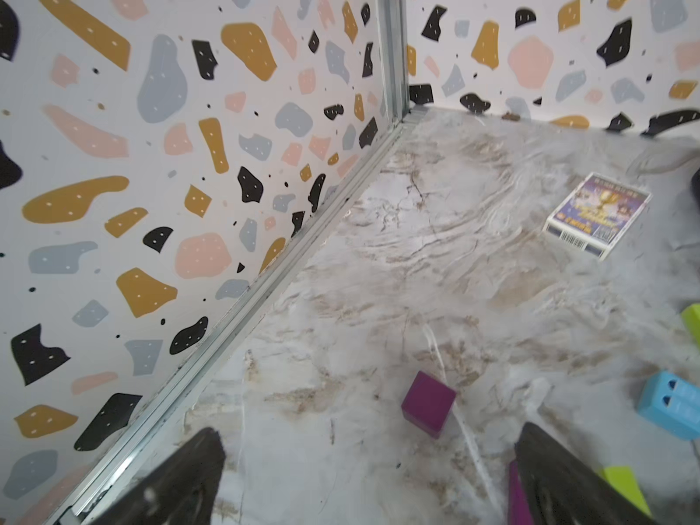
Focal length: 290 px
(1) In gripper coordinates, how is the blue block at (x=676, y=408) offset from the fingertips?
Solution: right 0.200 m, down 0.071 m, forward 0.070 m
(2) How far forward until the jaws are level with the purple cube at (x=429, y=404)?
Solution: about 0.081 m
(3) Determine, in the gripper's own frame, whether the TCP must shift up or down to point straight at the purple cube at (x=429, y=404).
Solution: down
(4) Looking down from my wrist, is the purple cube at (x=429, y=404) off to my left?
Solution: no
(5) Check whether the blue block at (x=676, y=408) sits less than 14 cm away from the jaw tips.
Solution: no
